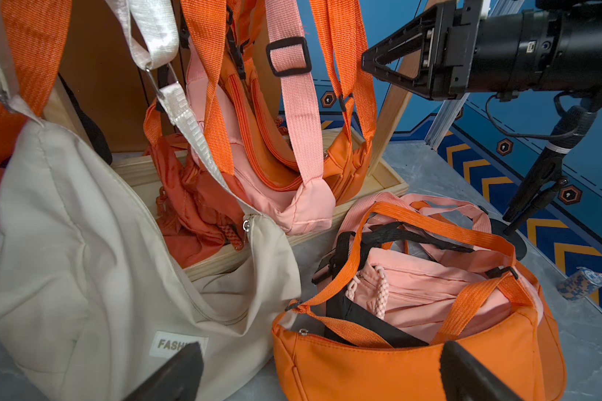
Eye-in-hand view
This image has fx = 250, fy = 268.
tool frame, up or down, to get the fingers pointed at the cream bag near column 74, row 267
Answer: Down.
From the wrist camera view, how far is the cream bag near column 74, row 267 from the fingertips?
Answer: 29.3 cm.
